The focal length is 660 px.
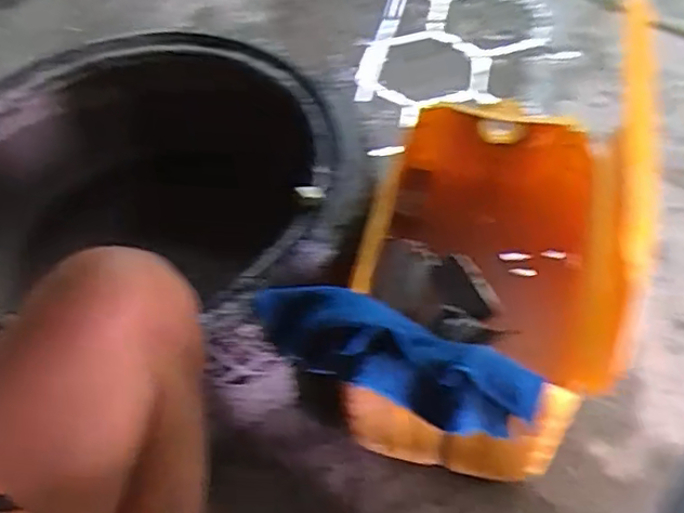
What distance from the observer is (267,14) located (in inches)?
60.30

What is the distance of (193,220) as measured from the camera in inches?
44.58

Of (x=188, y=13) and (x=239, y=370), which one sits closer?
(x=239, y=370)

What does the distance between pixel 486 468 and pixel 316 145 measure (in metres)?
0.475

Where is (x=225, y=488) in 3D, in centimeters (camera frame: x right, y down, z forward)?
(-13.9, 27.8, 79.3)

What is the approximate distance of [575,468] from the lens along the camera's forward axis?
796 millimetres

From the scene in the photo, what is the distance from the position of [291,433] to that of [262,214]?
0.375 metres

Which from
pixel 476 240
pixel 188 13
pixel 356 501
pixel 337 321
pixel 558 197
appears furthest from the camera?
pixel 188 13

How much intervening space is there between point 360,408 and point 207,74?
0.593 m

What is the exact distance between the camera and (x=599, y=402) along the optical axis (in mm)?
828

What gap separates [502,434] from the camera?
2.004 ft

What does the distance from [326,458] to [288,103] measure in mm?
483

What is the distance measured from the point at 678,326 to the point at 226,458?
0.617 meters

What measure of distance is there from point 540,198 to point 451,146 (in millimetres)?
155

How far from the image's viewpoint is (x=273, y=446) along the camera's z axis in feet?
2.715

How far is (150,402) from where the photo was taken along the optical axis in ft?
1.506

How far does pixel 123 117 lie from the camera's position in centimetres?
107.7

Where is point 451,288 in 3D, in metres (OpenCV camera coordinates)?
(0.130, 0.038, 0.780)

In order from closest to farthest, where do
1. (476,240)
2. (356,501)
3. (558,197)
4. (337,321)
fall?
(337,321), (356,501), (558,197), (476,240)

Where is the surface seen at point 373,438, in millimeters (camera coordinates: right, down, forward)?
(36, 207, 751)

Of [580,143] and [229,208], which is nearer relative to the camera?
[580,143]

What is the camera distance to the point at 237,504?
0.779m

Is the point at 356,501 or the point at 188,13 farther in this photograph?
the point at 188,13
